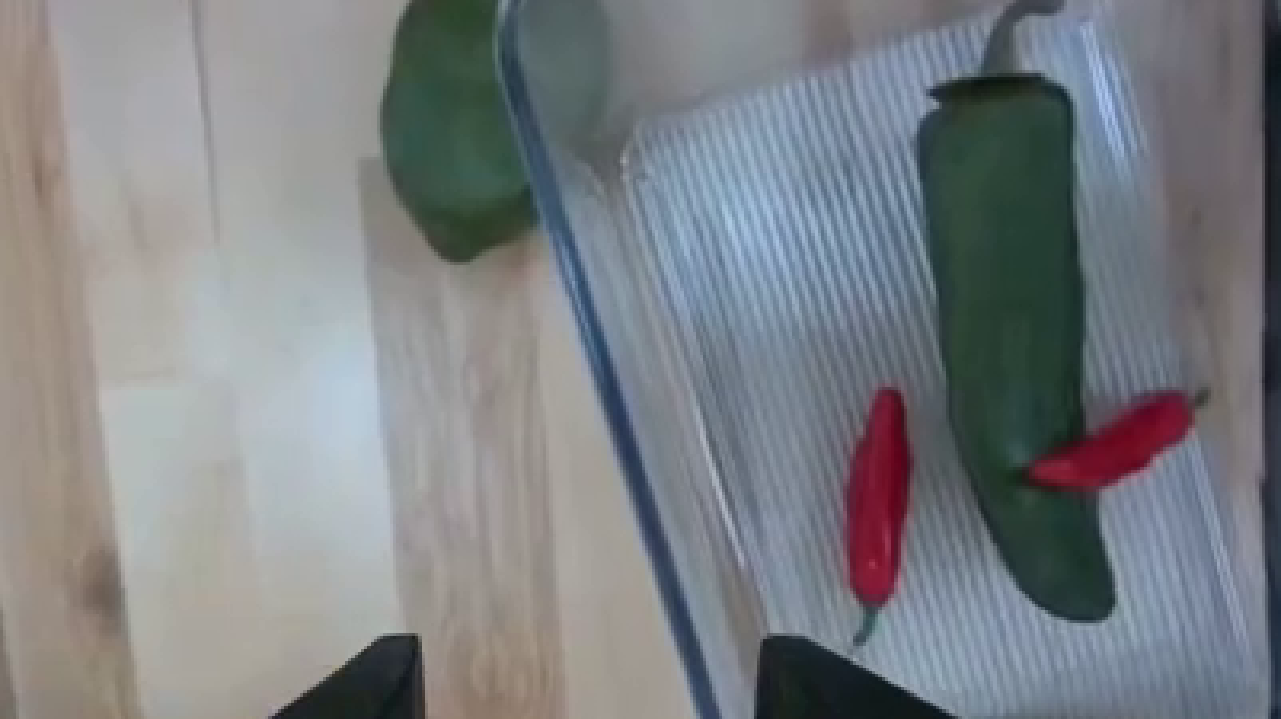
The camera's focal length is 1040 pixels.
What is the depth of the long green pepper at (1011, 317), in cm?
24.8
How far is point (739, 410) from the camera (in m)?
0.284
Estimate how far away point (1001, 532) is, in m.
0.248
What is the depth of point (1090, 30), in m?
0.256
